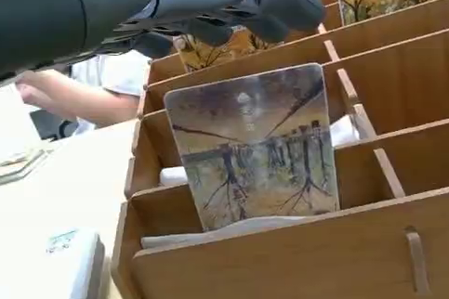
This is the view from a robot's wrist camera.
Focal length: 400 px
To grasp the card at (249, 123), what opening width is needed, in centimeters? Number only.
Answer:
4.9
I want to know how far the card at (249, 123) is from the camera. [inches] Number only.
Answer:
5.0
